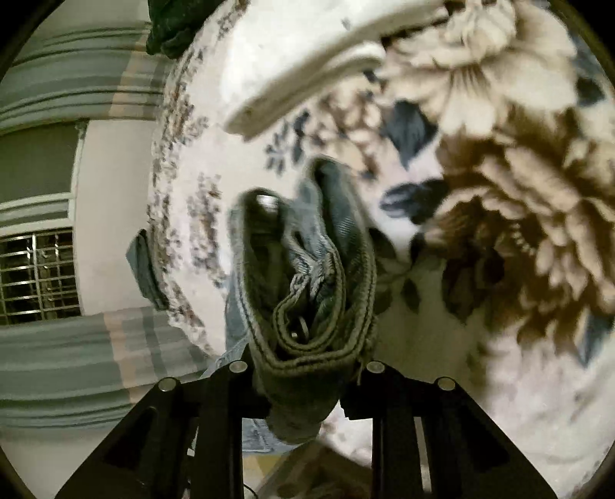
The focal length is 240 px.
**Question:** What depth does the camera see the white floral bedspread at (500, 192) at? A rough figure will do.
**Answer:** about 10 centimetres

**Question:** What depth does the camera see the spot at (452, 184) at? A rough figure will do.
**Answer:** about 12 centimetres

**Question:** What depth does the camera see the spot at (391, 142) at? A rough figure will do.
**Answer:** about 14 centimetres

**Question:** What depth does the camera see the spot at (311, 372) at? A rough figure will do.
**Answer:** about 7 centimetres

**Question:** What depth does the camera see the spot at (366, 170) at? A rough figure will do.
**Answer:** about 16 centimetres

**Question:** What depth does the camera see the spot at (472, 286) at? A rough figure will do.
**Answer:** about 12 centimetres

